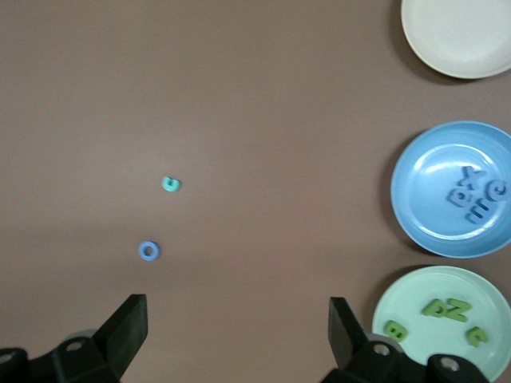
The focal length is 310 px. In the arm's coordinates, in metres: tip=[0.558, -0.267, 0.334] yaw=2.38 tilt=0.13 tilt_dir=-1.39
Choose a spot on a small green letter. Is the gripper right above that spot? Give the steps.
Small green letter: pixel (393, 330)
Spot straight below the gripper: (274, 231)
Error right in the image ≈ 0.182 m
Error up in the image ≈ -0.155 m
Image right, in the arm's axes = (cos(yaw), sin(yaw)) = (cos(2.38), sin(2.38)) = (-0.724, 0.690)
Image up, in the arm's axes = (-sin(yaw), cos(yaw)) = (-0.690, -0.724)
Move = error right × image right + error up × image up = 0.182 × (-0.724, 0.690) + (-0.155) × (-0.690, -0.724) = (-0.025, 0.238) m
New position = tip + move = (0.558, -0.267) + (-0.025, 0.238) = (0.533, -0.029) m
Distance to move = √((-0.025)² + 0.238²) = 0.239 m
Lined up (within 0.02 m)? 0.239 ≥ 0.02, so no
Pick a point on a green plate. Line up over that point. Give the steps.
Green plate: pixel (419, 311)
Spot straight below the gripper: (274, 231)
Error right in the image ≈ 0.223 m
Error up in the image ≈ -0.126 m
Image right, in the arm's axes = (cos(yaw), sin(yaw)) = (cos(2.38), sin(2.38)) = (-0.724, 0.690)
Image up, in the arm's axes = (-sin(yaw), cos(yaw)) = (-0.690, -0.724)
Move = error right × image right + error up × image up = 0.223 × (-0.724, 0.690) + (-0.126) × (-0.690, -0.724) = (-0.075, 0.245) m
New position = tip + move = (0.558, -0.267) + (-0.075, 0.245) = (0.483, -0.022) m
Distance to move = √((-0.075)² + 0.245²) = 0.256 m
Lined up before moving (within 0.02 m)? 0.256 ≥ 0.02, so no
